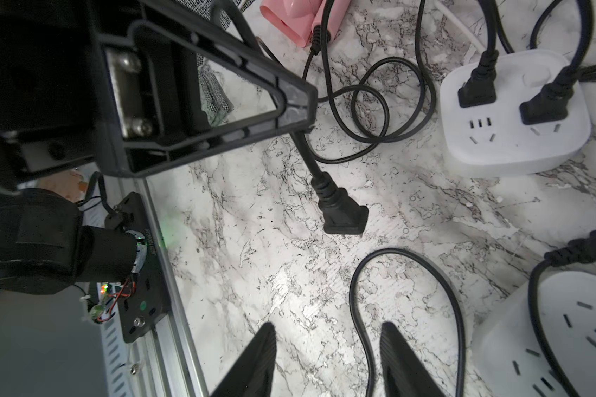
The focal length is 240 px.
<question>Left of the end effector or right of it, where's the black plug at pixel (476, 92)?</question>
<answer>Right</answer>
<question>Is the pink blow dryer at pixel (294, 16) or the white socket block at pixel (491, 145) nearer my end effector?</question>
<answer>The white socket block</answer>
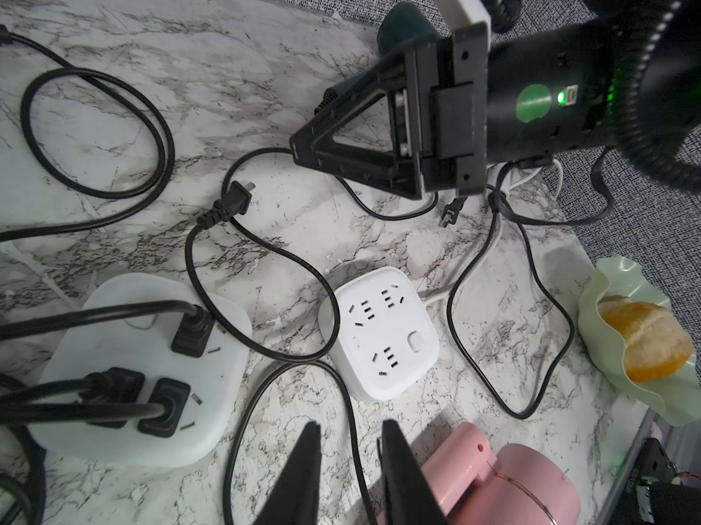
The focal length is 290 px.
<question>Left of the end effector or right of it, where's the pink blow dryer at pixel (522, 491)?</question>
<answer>Right</answer>
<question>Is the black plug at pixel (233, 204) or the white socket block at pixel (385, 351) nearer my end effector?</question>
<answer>The white socket block</answer>
